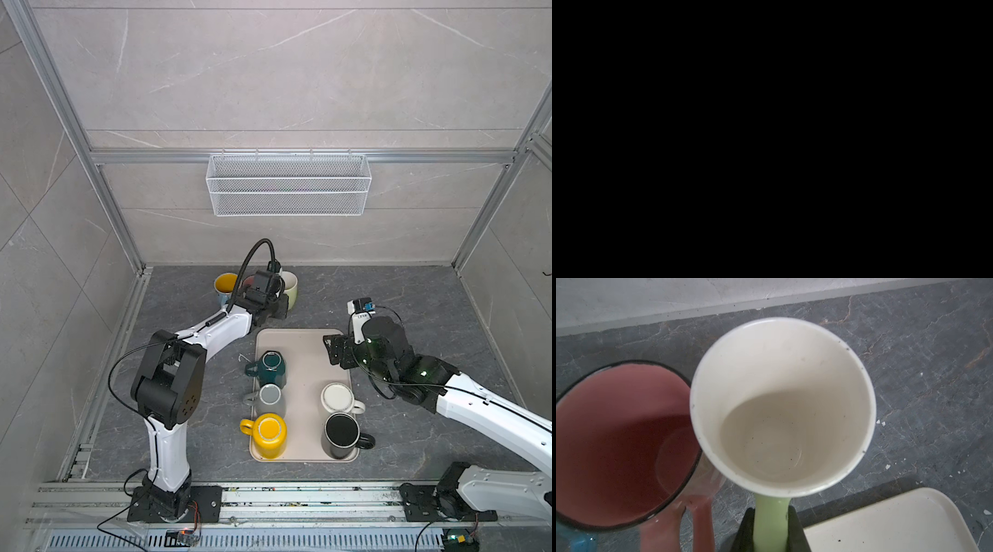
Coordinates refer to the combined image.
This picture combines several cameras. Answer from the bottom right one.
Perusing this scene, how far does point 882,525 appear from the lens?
201 millimetres

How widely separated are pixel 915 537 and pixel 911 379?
0.638ft

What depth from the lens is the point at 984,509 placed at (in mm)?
222

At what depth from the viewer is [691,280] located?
0.262 meters

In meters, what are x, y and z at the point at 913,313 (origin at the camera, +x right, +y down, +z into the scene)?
(0.240, -0.163, 0.321)

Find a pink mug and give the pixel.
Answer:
(617,445)

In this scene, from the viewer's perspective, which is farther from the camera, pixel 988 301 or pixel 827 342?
pixel 988 301

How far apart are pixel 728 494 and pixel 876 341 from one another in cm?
29.8

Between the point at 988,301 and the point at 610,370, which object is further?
the point at 988,301

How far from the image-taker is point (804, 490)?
0.208ft

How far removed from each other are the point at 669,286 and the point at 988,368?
50.2 cm

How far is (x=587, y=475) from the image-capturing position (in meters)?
0.107

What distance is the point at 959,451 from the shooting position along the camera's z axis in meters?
0.243

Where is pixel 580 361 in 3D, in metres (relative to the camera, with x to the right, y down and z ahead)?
(-0.252, -0.064, 0.233)

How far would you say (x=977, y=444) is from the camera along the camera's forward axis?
24.9cm

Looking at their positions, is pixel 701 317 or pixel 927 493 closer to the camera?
pixel 927 493

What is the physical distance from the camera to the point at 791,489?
0.208 feet

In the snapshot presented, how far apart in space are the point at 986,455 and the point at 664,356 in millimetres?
446
